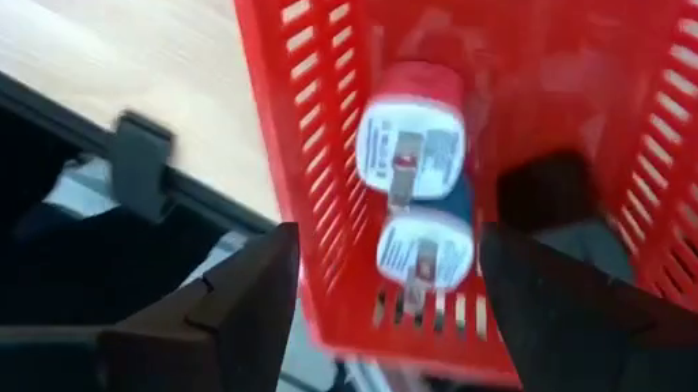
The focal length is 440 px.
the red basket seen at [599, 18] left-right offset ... 6 cm to the right.
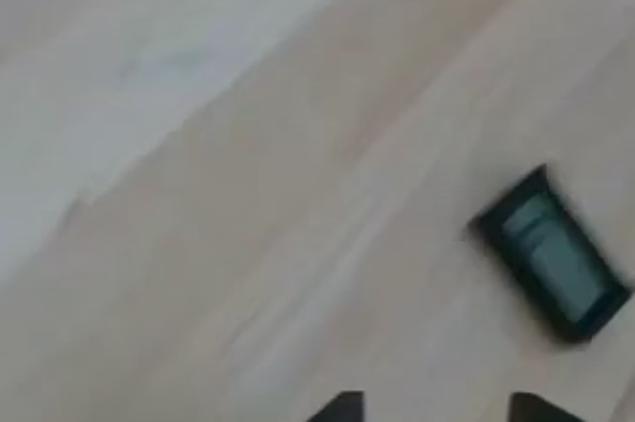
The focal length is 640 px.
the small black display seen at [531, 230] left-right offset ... 5 cm to the right.
